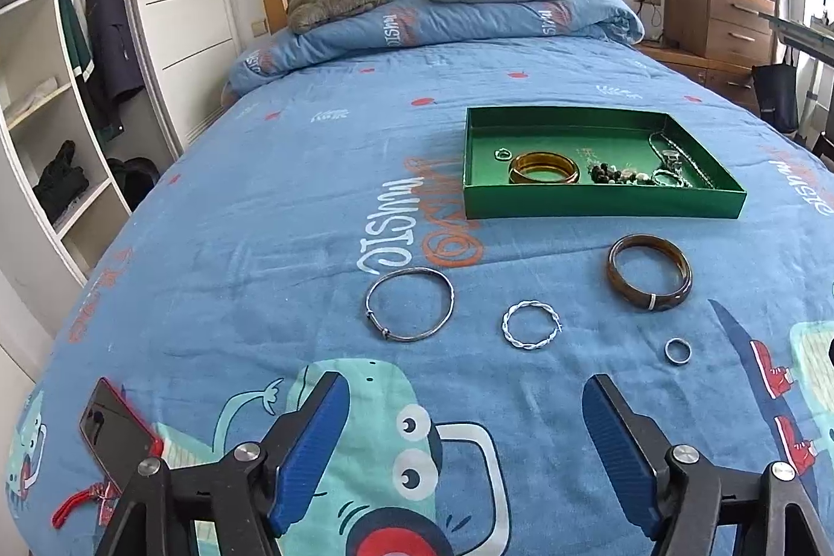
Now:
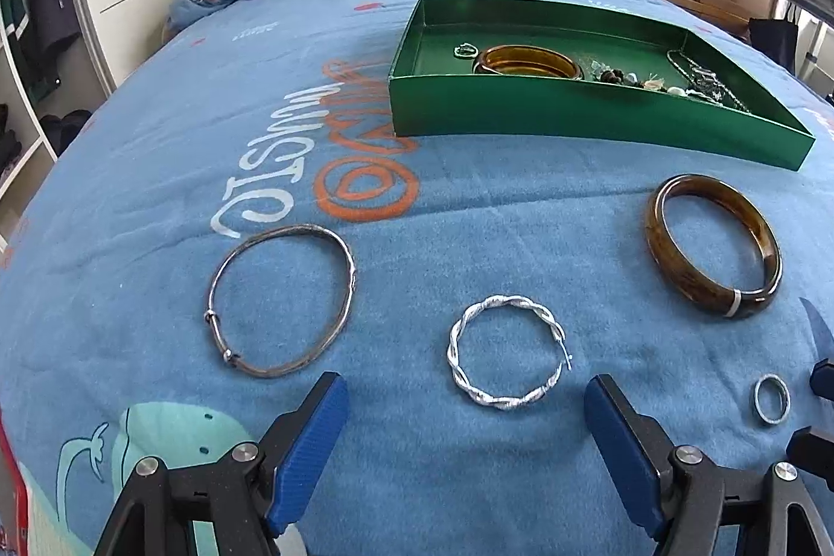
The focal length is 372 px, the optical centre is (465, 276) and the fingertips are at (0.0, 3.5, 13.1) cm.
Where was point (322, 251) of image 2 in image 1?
[433, 281]
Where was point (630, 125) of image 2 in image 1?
[606, 206]
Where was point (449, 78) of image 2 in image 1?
[497, 187]
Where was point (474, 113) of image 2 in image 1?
[511, 206]
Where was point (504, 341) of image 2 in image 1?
[529, 321]
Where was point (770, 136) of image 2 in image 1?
[707, 199]
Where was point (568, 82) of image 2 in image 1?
[566, 185]
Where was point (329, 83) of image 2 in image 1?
[413, 176]
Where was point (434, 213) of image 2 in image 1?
[492, 263]
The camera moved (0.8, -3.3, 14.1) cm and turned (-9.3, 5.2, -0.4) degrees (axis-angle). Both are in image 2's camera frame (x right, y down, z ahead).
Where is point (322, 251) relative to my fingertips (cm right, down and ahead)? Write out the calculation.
In image 1: (433, 281)
Lens distortion: too large to triangulate
Estimated depth ~ 14.7 cm
Right of the camera ~ -6.0 cm
Down from the camera ~ -1.1 cm
From the fingertips = (right, down, depth) - fingertips = (-6.0, -1.1, 14.7) - (0.0, 3.5, 13.1) = (-6.0, -4.6, 1.6) cm
Between the fingers? no
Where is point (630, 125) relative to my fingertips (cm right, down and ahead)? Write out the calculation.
In image 1: (606, 206)
Lens distortion: too large to triangulate
Estimated depth ~ 18.2 cm
Right of the camera ~ 9.3 cm
Down from the camera ~ -8.5 cm
From the fingertips = (right, down, depth) - fingertips = (9.3, -8.5, 18.2) - (0.0, 3.5, 13.1) = (9.3, -12.0, 5.1) cm
Between the fingers? no
